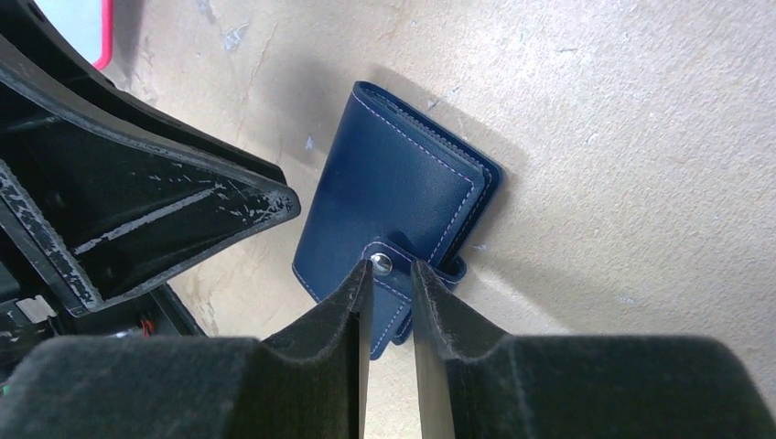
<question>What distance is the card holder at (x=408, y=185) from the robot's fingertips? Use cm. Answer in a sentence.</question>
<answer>The card holder at (x=408, y=185) sits 3.2 cm from the gripper's fingertips.</answer>
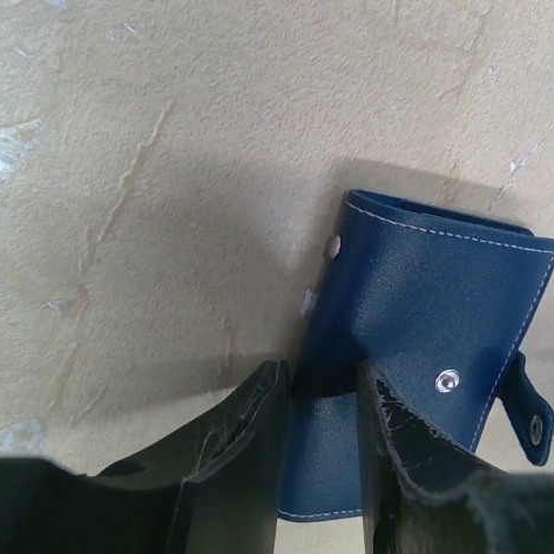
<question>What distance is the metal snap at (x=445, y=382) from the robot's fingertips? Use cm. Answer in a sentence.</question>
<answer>The metal snap at (x=445, y=382) sits 4.8 cm from the gripper's fingertips.</answer>
